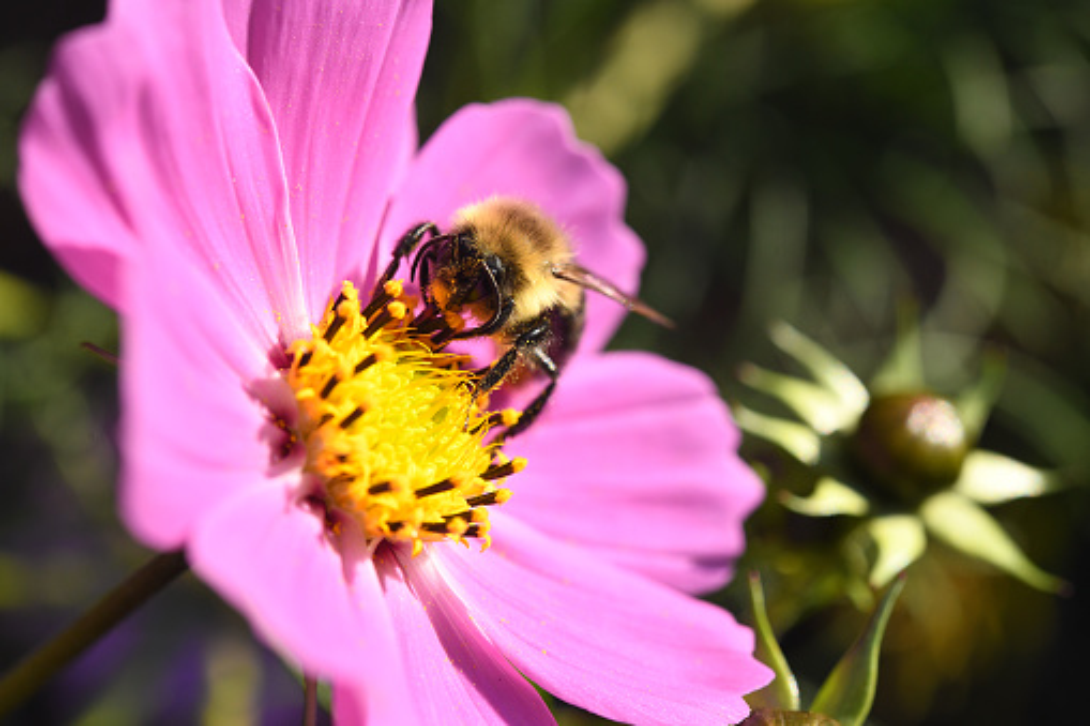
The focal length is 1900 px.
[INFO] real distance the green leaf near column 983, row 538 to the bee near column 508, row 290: 4 centimetres
